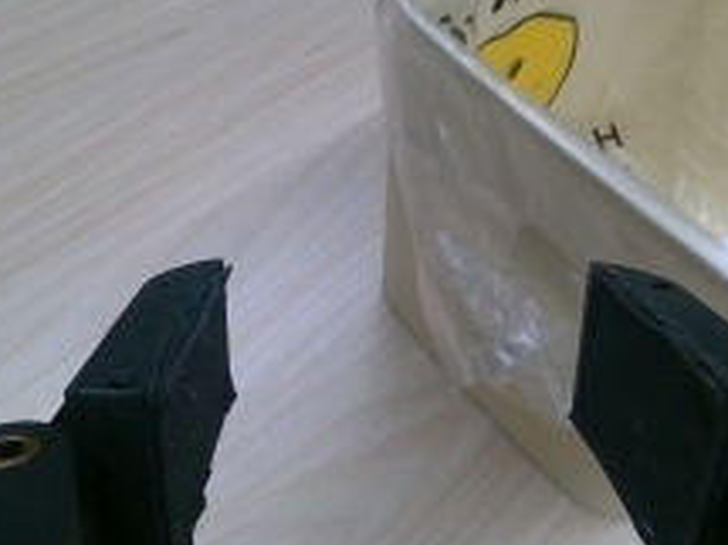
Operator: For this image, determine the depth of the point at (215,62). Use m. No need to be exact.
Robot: 0.38m
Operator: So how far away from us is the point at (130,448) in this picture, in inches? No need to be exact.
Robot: 3in
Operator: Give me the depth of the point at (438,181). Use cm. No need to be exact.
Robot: 20cm
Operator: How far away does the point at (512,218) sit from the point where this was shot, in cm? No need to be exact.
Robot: 18cm
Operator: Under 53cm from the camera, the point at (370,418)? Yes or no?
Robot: yes
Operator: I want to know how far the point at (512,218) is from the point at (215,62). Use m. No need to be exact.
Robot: 0.24m
